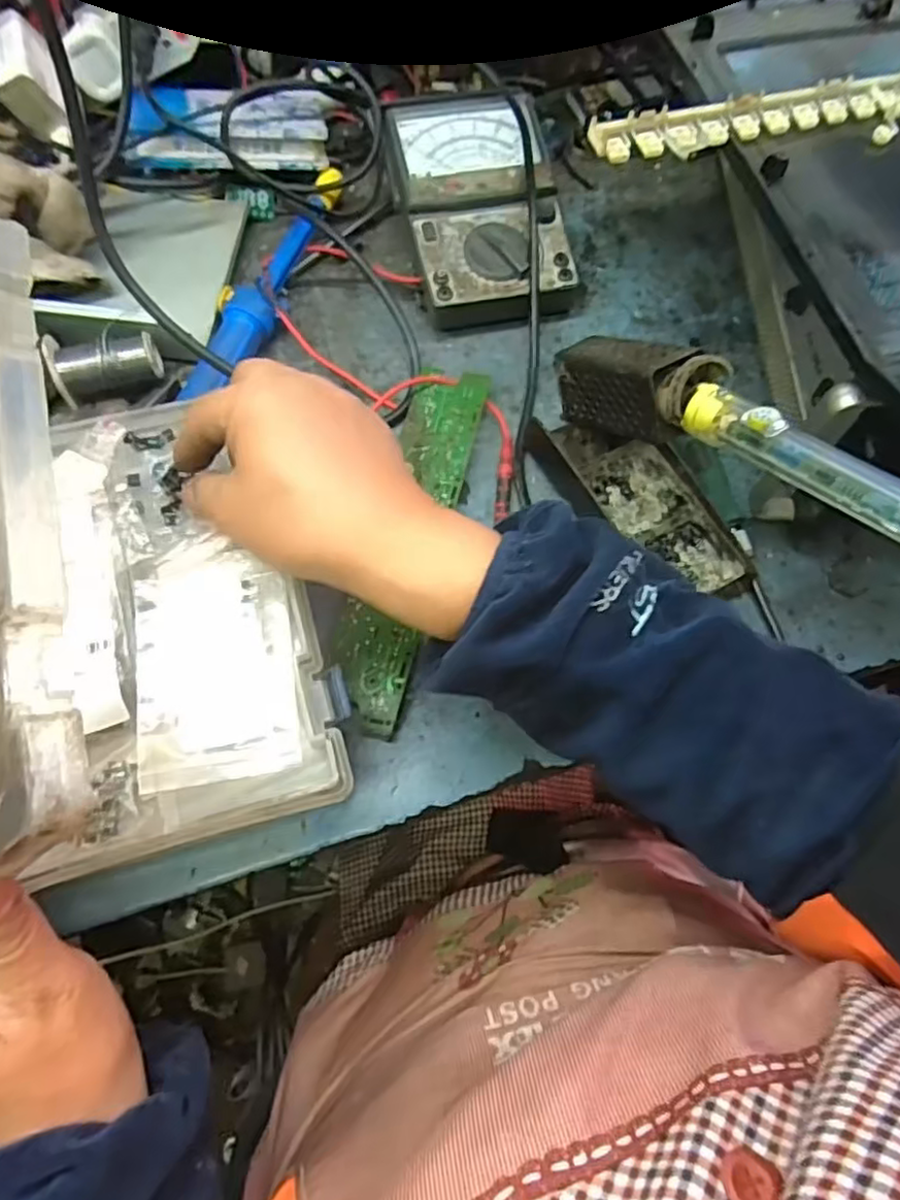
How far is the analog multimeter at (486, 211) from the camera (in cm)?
51.3
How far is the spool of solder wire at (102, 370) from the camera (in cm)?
44.2
